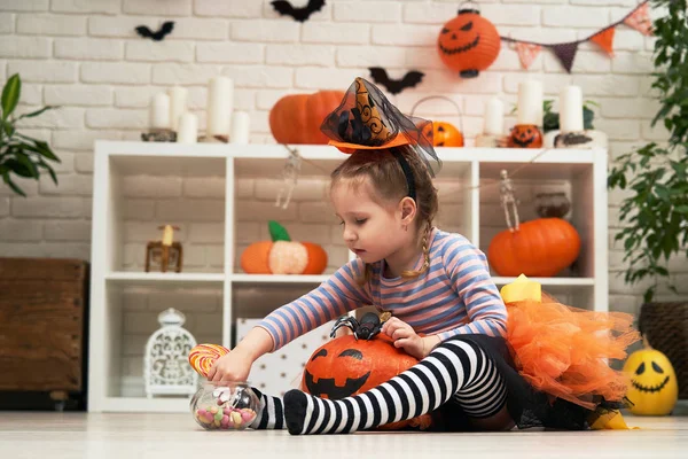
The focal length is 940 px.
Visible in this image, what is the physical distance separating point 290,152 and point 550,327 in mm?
1570

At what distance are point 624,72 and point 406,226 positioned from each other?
218 centimetres

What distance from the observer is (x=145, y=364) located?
3.38 metres

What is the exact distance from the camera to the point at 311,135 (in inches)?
131

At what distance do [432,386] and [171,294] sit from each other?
218 cm

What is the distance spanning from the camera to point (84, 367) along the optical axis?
11.0 ft

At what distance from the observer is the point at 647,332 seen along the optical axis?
342 cm

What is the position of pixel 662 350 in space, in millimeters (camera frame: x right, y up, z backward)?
(1142, -434, -3367)

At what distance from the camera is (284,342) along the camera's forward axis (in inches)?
79.7

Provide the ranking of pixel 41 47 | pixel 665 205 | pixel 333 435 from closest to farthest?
1. pixel 333 435
2. pixel 665 205
3. pixel 41 47

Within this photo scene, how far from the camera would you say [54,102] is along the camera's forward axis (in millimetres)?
3703

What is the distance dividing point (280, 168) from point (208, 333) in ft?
2.39

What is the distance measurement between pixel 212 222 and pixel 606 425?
6.77ft

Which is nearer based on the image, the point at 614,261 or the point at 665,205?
the point at 665,205

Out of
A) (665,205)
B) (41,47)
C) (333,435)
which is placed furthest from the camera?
(41,47)

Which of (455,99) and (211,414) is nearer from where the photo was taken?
(211,414)

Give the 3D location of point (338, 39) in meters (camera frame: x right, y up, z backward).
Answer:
(-0.02, 0.76, -3.77)

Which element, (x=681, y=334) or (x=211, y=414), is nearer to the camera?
(x=211, y=414)

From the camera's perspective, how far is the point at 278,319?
2027 mm

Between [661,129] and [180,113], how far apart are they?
1.91 m

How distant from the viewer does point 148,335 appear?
365cm

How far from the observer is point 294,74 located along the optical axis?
148 inches

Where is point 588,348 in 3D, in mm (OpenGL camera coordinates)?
(492, -239, -1886)
